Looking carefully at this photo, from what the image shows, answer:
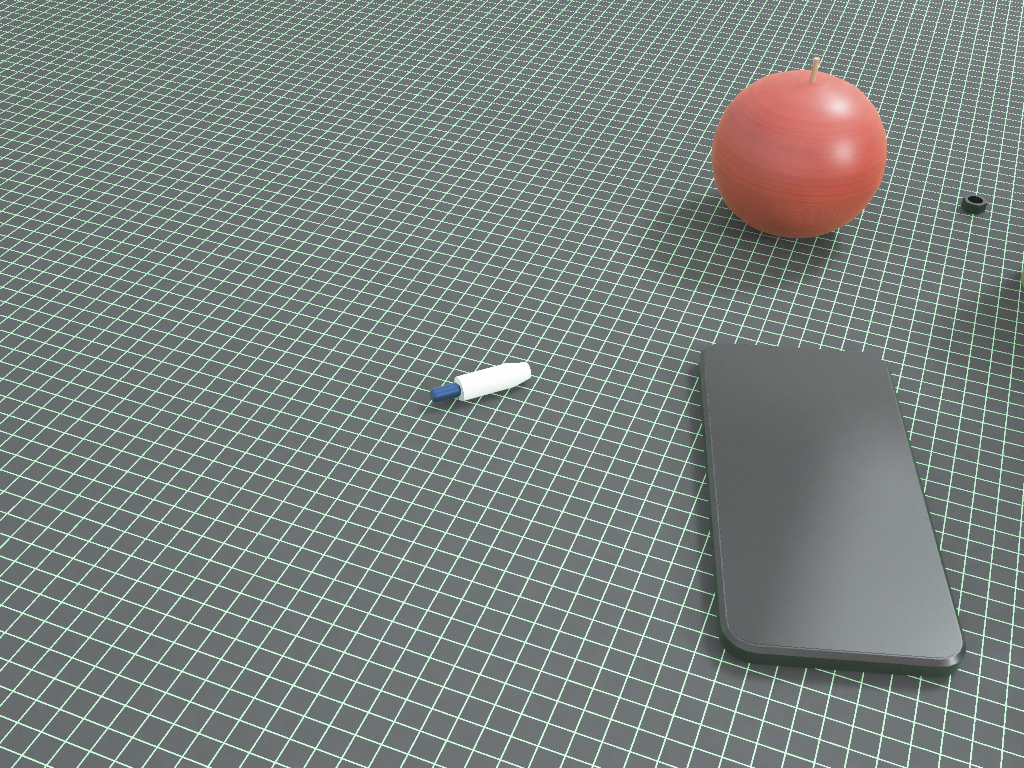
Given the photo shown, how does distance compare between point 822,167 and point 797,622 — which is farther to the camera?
point 822,167

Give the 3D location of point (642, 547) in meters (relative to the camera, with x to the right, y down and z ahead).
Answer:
(0.043, 0.053, 0.389)

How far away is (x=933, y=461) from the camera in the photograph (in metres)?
0.42

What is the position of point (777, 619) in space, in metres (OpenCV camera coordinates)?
(0.079, 0.070, 0.357)

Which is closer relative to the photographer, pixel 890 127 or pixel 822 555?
pixel 822 555

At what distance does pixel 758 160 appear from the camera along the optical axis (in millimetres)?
499

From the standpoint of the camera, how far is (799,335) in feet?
1.58

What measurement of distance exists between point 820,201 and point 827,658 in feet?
0.72

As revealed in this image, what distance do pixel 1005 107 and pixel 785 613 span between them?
408 millimetres

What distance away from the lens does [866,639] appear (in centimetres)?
35.2

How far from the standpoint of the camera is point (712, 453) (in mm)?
413

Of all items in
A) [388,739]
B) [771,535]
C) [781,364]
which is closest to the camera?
[388,739]

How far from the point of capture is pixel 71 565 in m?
0.38

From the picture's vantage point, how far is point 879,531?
38.6 cm

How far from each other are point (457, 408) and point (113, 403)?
0.13 m

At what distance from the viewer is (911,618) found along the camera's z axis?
1.176 ft

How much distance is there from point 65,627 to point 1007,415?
13.24 inches

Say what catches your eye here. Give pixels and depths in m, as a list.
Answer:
- phone (820, 516): 0.391 m
